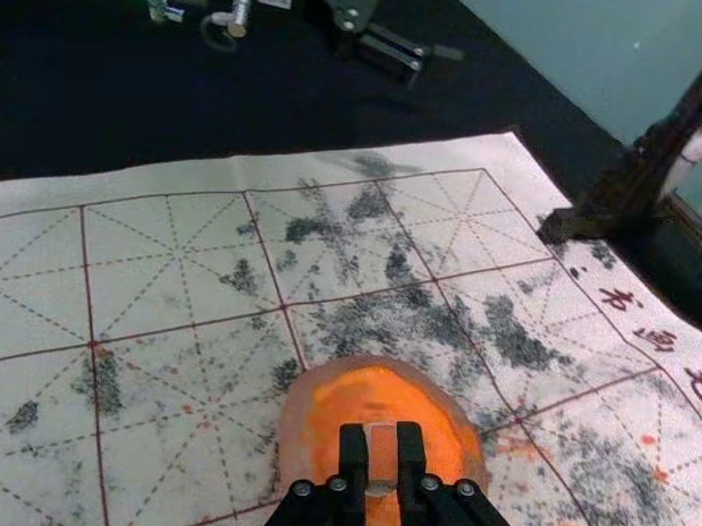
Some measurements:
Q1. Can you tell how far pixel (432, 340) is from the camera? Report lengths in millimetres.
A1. I'd estimate 296mm.

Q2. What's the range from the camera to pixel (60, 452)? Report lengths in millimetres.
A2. 222mm from the camera.

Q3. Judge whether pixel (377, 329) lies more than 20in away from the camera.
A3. no

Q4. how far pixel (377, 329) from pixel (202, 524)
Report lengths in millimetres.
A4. It comes to 133mm.

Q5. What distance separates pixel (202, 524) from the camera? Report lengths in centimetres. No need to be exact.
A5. Depth: 21cm.

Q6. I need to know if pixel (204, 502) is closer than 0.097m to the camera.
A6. no

